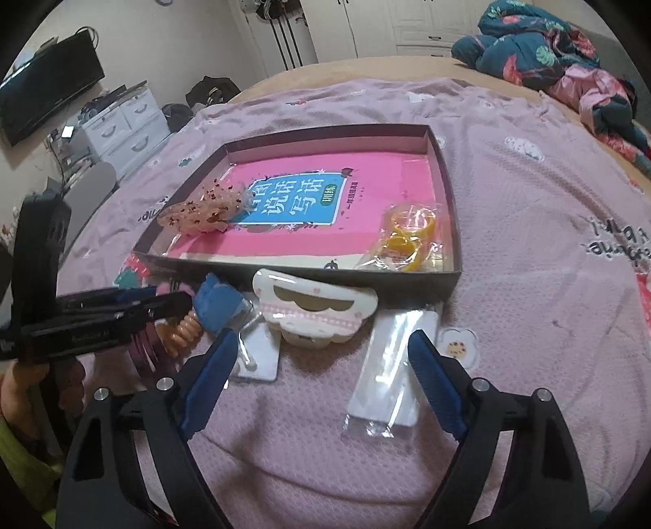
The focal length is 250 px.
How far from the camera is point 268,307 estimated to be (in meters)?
0.144

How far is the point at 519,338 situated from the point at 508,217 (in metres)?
0.117

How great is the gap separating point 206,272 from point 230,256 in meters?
0.042

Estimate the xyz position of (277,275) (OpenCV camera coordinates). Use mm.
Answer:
(-28, 5, 150)

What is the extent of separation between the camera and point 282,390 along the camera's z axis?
0.458ft

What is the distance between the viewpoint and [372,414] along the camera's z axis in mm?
112

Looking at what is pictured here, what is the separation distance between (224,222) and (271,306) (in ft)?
0.479

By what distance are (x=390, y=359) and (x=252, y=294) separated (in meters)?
0.106

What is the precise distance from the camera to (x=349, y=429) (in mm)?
116

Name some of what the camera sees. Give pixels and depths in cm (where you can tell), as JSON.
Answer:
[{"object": "clear plastic sleeve", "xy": [391, 366]}, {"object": "bag", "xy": [409, 236], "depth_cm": 17.4}]

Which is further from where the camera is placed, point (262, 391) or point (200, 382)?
point (262, 391)

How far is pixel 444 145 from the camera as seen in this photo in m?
0.259

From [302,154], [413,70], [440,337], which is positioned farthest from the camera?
[413,70]

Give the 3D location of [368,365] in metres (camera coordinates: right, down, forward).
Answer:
(0.026, 0.055, 0.133)

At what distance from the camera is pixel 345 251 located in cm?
20.0

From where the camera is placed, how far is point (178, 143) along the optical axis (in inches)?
20.60

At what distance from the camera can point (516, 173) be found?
0.664 ft

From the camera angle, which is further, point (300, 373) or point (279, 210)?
point (279, 210)
